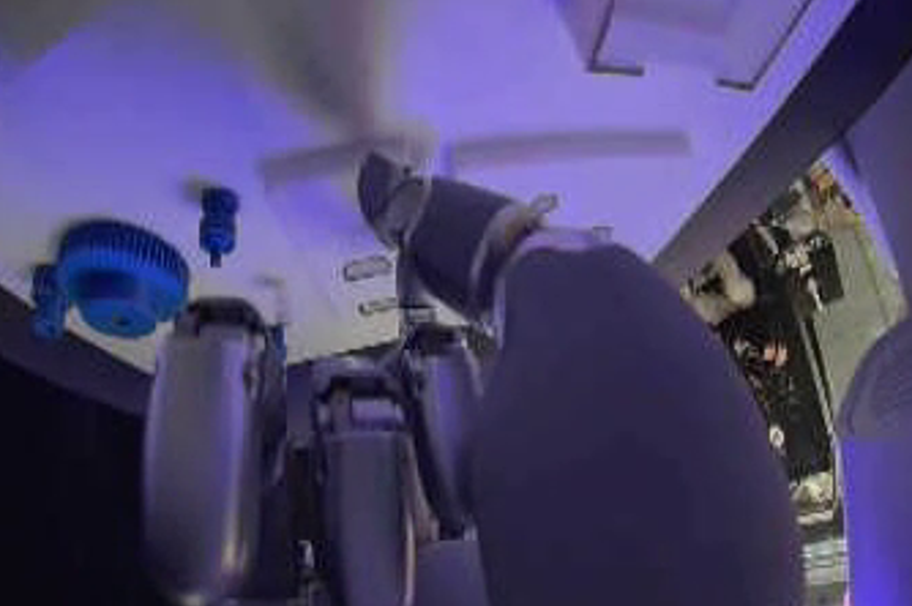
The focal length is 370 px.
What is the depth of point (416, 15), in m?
0.084
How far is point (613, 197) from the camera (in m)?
0.170
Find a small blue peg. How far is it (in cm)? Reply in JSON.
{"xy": [219, 214], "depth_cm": 10.5}
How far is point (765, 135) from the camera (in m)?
0.164
